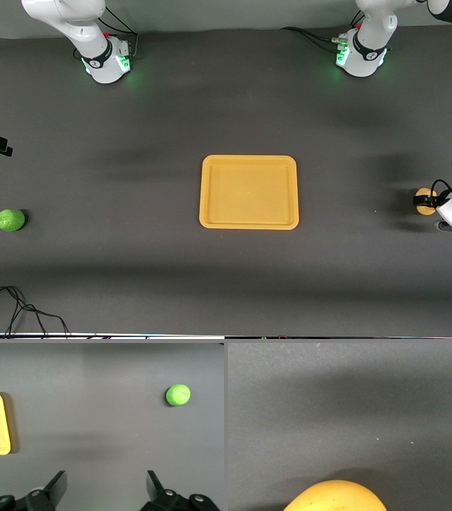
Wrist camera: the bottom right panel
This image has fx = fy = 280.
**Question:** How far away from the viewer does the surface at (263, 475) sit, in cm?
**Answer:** Close to 17 cm.

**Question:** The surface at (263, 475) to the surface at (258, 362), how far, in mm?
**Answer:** Best guess: 67 mm.

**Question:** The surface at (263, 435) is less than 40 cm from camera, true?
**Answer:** yes

